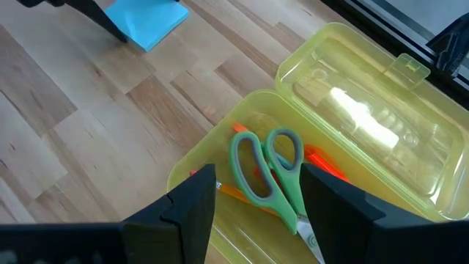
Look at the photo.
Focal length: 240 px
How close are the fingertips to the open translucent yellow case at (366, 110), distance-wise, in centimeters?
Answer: I'd put it at 21.9 cm.
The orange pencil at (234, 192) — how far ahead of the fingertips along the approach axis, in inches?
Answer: Roughly 3.8 in.
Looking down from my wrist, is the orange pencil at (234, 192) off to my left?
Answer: yes
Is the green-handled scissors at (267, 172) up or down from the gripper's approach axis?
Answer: It's down.
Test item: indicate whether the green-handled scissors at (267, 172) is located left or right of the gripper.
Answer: Right, no doubt.
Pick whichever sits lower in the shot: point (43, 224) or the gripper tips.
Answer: Point (43, 224) is lower in the shot.
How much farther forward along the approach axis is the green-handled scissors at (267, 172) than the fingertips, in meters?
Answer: 0.089 m from the fingertips.
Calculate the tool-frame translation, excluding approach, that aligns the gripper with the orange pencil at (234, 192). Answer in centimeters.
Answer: Shift 1.6 cm left and 7.7 cm down.
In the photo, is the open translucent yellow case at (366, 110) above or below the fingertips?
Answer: In the photo, the open translucent yellow case at (366, 110) is above the fingertips.
